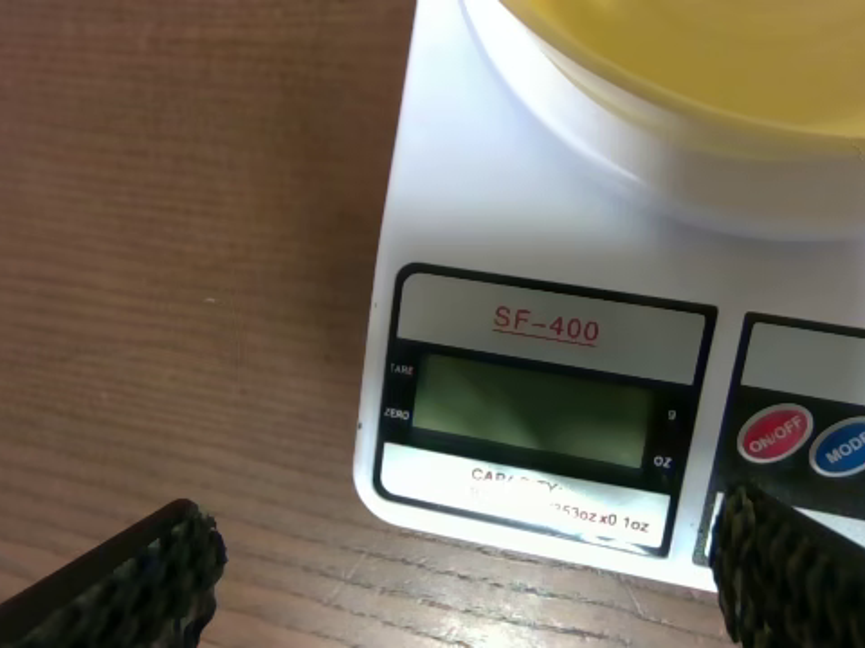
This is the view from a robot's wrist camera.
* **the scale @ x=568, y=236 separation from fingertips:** 0.06 meters
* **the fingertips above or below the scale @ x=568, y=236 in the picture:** below
